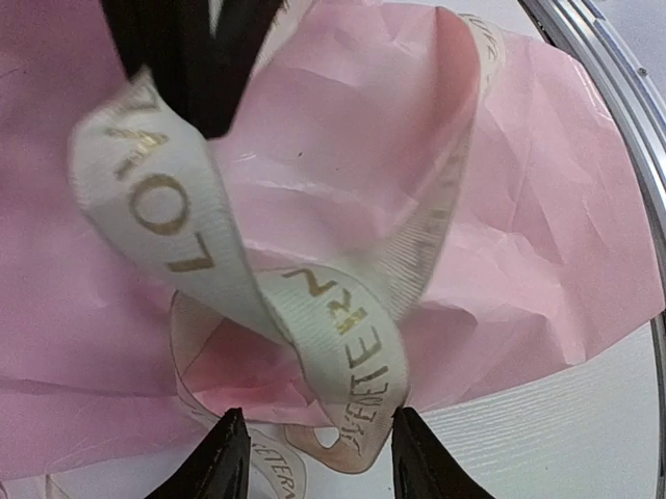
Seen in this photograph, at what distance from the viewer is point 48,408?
152 millimetres

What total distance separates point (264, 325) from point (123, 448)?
0.15 m

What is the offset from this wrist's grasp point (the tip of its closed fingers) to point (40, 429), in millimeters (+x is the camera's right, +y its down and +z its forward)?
(-175, 63, 56)

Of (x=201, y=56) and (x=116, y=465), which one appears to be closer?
(x=201, y=56)

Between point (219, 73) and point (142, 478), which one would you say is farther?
point (142, 478)

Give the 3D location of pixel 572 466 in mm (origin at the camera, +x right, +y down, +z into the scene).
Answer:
(145, 129, 141)

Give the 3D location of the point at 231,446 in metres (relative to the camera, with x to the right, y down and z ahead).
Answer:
(-0.022, 0.050, 0.075)

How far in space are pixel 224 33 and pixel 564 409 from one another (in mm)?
227

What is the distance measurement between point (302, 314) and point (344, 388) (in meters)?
0.03

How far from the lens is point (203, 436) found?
15.6 centimetres

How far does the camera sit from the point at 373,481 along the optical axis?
0.15 meters

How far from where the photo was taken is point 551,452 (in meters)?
0.15

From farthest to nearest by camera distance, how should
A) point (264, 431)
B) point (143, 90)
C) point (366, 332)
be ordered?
point (264, 431)
point (366, 332)
point (143, 90)

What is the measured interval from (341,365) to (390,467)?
0.10m

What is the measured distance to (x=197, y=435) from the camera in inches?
6.12

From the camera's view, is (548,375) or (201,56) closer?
(201,56)

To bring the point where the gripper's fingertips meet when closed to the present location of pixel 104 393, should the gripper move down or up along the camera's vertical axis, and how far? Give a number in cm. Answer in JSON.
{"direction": "down", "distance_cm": 3.0}

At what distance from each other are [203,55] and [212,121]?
0.046 ft

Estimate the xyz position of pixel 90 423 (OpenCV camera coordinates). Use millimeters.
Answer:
(-132, 102, 153)

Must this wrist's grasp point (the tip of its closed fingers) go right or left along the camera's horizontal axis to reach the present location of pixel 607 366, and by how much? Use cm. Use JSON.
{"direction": "right", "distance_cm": 17.4}

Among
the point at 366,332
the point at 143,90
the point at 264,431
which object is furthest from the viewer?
the point at 264,431

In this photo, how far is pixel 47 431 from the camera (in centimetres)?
14.9

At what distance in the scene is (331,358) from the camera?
89mm

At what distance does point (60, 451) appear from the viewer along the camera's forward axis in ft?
0.49

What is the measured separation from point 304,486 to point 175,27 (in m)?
0.18

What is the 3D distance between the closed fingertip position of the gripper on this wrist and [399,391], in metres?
0.02

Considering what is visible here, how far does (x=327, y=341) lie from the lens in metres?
0.09
